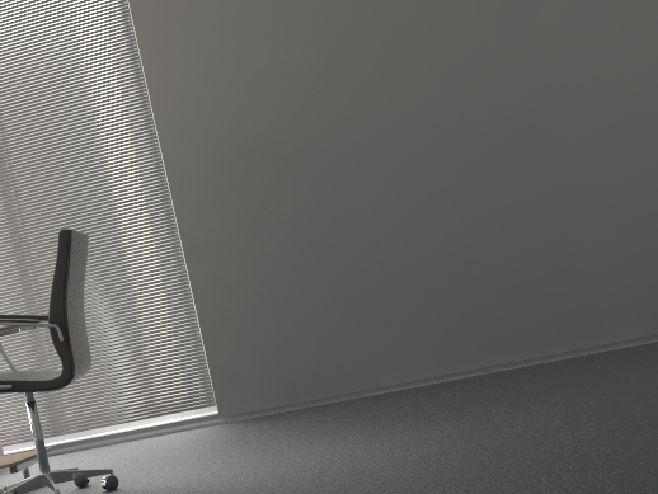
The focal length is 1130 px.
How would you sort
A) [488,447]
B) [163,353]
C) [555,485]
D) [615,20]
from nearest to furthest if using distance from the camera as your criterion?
[555,485], [488,447], [615,20], [163,353]

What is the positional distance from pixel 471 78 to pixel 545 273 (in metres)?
1.03

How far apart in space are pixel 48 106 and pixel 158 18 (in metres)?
0.79

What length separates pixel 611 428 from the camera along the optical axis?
3.65m

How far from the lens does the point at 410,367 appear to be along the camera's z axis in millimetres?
5724

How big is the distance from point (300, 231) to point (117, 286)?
1065 millimetres

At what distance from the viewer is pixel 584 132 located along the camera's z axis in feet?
18.3

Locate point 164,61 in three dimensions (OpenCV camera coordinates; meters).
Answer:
(-0.87, -0.98, 5.89)

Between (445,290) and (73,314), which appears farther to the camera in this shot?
(445,290)

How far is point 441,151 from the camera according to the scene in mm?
5676

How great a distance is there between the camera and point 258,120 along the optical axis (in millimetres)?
5818

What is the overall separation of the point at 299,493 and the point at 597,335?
2418 millimetres

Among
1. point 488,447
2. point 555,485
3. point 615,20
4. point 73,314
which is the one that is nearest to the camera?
point 555,485

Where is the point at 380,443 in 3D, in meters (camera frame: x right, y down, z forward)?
(0.19, 0.73, 4.25)

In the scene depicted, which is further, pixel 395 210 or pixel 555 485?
pixel 395 210

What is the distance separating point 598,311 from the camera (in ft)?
18.3

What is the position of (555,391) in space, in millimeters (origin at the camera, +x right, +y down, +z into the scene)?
(903, 580, 4627)

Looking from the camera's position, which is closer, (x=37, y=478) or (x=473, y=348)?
(x=37, y=478)

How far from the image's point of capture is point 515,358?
222 inches

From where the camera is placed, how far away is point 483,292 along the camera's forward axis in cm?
566

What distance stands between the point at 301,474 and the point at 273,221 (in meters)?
2.09

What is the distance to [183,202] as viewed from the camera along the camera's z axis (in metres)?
5.89

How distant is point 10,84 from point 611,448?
159 inches
